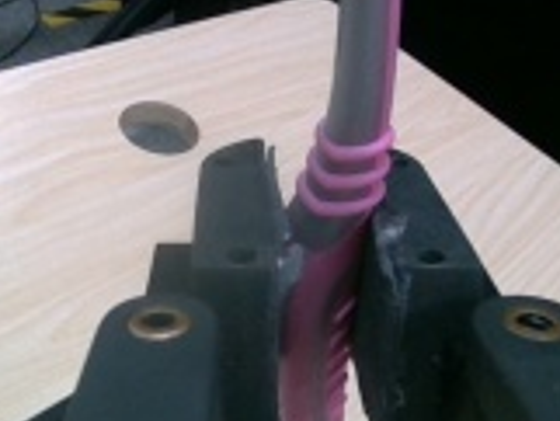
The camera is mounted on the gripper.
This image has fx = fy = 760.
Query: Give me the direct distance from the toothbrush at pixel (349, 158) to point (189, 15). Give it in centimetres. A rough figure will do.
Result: 158 cm
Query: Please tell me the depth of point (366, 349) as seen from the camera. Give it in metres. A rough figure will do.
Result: 0.09 m
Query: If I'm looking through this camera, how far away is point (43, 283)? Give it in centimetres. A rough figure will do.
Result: 35 cm
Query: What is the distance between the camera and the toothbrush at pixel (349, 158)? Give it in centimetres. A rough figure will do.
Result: 9 cm
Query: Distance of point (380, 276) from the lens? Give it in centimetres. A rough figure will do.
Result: 8 cm
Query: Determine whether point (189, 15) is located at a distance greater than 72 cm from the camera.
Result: yes
